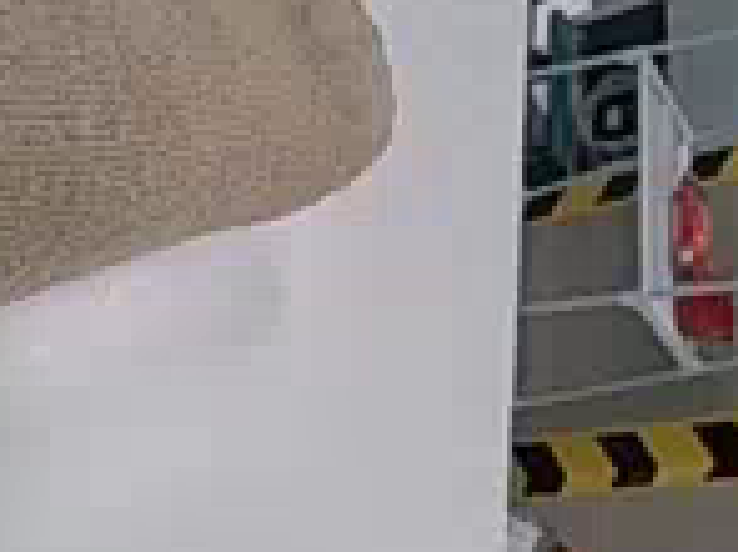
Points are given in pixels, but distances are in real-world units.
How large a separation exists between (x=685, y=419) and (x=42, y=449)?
1.967 metres

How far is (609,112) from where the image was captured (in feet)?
8.565

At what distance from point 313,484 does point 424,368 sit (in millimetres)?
92

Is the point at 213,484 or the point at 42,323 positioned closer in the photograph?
the point at 42,323

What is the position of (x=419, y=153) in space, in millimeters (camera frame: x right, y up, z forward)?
(20, 52, 469)

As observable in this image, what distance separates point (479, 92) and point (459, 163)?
0.053m

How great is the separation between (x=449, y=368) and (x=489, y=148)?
127mm

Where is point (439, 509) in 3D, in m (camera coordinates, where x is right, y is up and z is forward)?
(0.027, -0.091, 0.423)

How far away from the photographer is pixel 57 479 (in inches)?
10.39

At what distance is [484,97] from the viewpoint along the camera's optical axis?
536 mm

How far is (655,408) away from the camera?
2133 millimetres

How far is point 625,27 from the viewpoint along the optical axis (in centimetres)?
270.6

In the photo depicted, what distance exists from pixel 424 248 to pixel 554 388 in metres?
1.865

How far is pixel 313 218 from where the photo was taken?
0.391 metres

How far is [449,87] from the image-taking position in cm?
50.6

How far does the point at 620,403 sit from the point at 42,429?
2.008 metres

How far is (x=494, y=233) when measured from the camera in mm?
518

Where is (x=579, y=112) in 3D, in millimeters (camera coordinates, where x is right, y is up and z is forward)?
(497, 386, 2643)

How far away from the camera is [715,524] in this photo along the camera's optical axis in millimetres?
2324
